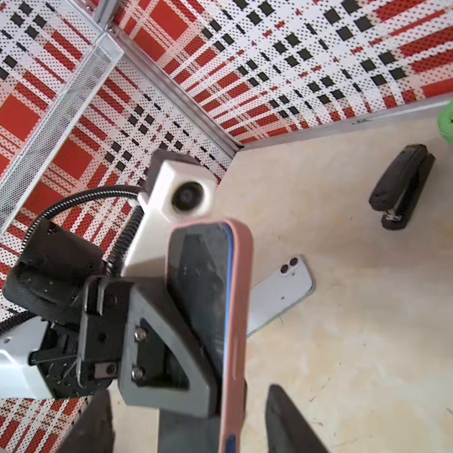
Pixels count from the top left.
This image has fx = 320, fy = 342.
(1) To end up at the silver phone, should the black stapler be nudged left or right?
(a) left (b) right
Solution: (a) left
(2) Is the width of the black stapler greater than 10 centimeters?
(a) No (b) Yes
Solution: (a) No
(3) With the black stapler as the reference, is the silver phone down or up on screen?
(a) up (b) down
Solution: (b) down
